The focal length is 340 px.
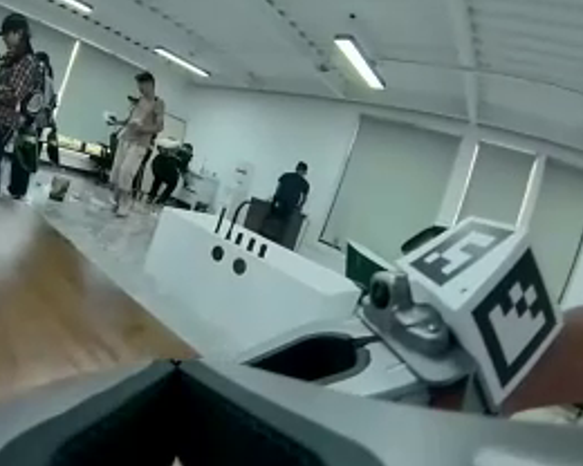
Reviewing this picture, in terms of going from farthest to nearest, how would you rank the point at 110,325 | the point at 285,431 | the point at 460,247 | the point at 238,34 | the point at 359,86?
1. the point at 359,86
2. the point at 238,34
3. the point at 110,325
4. the point at 460,247
5. the point at 285,431

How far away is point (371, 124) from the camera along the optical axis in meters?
4.85

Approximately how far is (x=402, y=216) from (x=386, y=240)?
1.266 feet

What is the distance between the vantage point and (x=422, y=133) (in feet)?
15.30

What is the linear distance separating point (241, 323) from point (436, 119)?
3885 mm

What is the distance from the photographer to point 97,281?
1.725 ft

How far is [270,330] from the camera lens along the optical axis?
7.011ft

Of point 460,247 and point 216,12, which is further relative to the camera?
point 216,12

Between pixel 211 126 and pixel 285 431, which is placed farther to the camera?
pixel 211 126

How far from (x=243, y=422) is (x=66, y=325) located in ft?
1.33

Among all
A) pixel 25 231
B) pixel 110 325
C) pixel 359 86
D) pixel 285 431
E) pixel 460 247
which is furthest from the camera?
pixel 359 86

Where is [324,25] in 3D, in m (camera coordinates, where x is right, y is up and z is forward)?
(0.479, 2.213, 3.421)

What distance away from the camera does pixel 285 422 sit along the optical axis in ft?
0.27

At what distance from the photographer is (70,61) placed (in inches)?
140.70

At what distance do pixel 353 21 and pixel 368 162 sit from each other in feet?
6.81

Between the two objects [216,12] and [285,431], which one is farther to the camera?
[216,12]

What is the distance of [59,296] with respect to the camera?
0.42 metres

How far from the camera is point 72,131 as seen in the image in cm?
376.8

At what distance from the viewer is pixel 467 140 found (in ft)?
14.63

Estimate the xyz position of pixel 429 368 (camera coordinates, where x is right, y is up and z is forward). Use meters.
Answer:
(0.075, -0.071, 0.185)

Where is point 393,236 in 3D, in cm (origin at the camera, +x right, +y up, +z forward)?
(137.3, -5.6, 480.8)

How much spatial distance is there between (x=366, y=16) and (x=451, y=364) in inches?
143.92

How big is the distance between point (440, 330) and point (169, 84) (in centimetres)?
487.5
